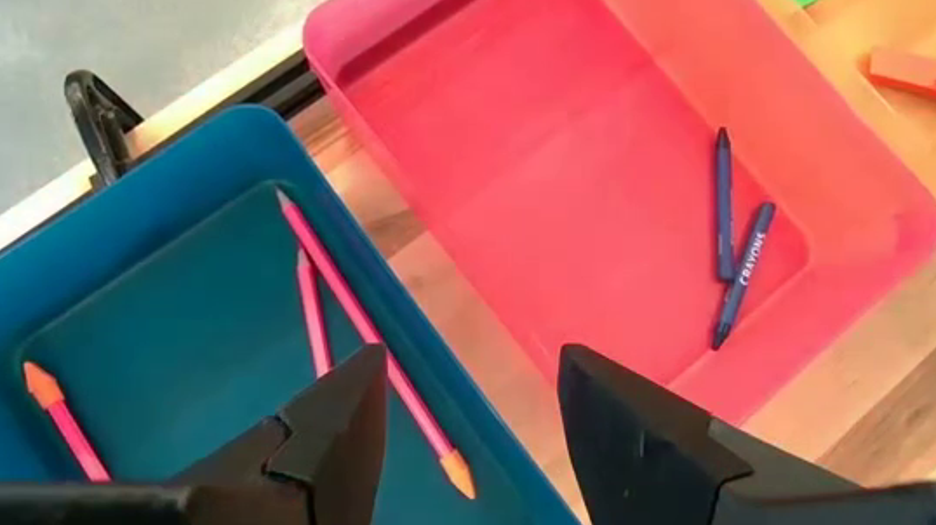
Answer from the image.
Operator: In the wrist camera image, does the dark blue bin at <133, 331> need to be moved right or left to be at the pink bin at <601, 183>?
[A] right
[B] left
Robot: [A] right
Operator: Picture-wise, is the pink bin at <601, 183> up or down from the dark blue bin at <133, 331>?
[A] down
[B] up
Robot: [B] up
